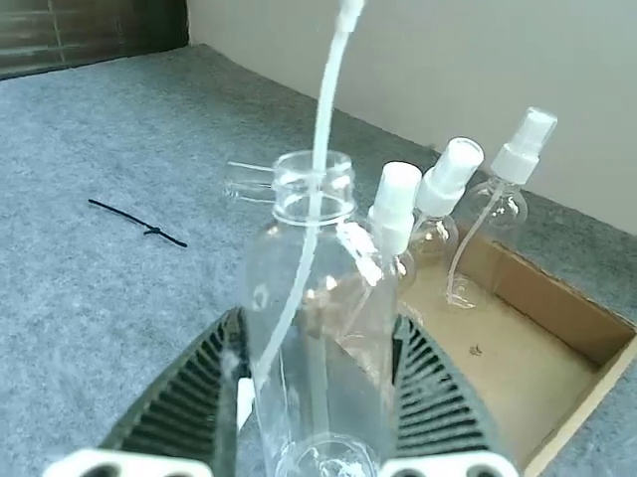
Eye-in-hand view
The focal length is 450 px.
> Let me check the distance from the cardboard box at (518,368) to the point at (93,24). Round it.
68 cm.
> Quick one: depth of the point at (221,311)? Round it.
31 cm.
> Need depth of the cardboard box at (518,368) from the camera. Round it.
29 cm.
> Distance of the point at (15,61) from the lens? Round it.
58 cm.
